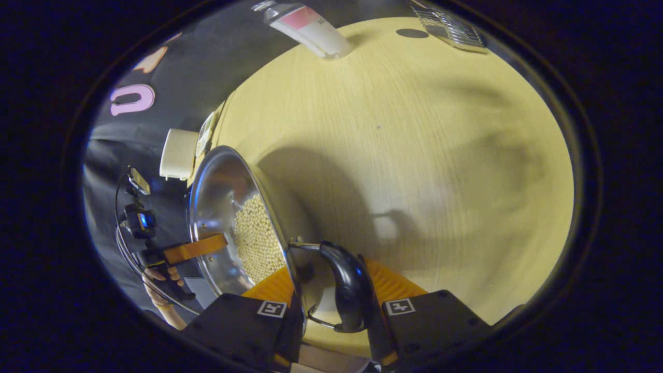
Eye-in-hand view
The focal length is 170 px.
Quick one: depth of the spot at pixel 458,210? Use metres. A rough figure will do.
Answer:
0.11 m
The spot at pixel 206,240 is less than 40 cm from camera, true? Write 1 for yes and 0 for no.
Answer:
1
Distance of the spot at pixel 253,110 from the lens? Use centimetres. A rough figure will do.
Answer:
28 cm
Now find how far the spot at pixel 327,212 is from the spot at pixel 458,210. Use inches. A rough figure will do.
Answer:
5 in
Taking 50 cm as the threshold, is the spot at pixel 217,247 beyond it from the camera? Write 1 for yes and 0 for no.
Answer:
0
